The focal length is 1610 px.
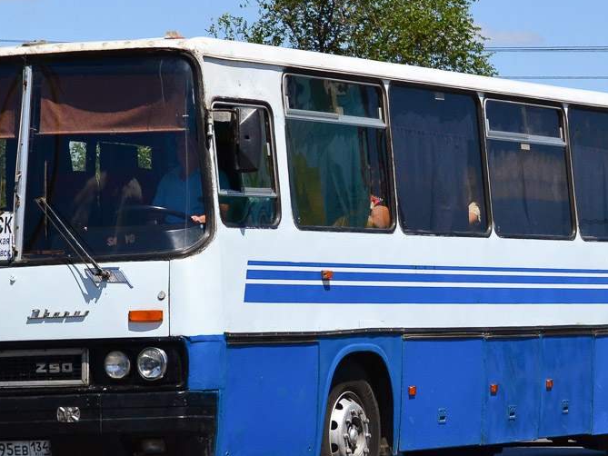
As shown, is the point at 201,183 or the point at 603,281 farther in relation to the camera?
the point at 603,281

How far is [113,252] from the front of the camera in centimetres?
993

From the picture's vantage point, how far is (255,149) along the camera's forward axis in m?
9.99

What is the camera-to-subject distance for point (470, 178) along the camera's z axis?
12.7m

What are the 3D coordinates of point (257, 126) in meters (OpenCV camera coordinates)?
(-0.29, -0.63, 10.04)

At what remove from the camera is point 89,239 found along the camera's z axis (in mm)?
10012

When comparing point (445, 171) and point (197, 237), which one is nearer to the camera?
point (197, 237)

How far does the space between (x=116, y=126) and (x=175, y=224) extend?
74 centimetres

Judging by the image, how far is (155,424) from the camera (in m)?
9.69

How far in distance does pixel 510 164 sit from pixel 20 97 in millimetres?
4565

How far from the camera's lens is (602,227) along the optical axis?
14.3 m

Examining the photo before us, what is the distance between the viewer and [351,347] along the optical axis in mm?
11151

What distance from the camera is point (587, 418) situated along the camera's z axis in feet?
45.8

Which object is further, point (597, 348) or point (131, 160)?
point (597, 348)

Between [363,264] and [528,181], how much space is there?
258cm

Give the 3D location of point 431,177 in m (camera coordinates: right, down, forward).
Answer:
(0.97, -0.38, 12.27)

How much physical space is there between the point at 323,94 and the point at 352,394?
2.11 m

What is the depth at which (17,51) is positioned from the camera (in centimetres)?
1040

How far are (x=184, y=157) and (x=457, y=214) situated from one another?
3227 mm

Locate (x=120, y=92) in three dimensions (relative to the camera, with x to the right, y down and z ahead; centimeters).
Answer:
(-115, -85, 1010)

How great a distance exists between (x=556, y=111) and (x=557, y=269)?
4.65 feet
